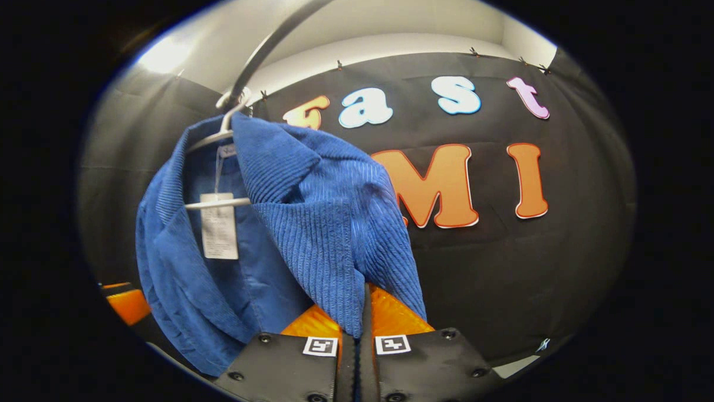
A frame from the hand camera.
Prompt: Which is nearer to us in this shot, the blue corduroy jacket at 305,223 or the paper tag at 219,226?
Response: blue corduroy jacket

Prompt: distance camera the surface at 209,155
I need it in meters. Digits only.
Response: 0.197

Prompt: Checking: how far is the surface at 354,333 from my camera right now? I need it in meters. Digits only.
Response: 0.073

Prompt: I need the actual distance from the paper tag at 219,226 to the blue corduroy jacket at 305,223, not the on-screen one. I need it in meters. Digits only.
Response: 0.164

Prompt: which one closer to camera, the surface at 367,75 or the surface at 396,320?
Response: surface at 396,320

Prompt: which of the surface at 451,277 and the surface at 231,98 does the camera see from farther away
Response: surface at 451,277

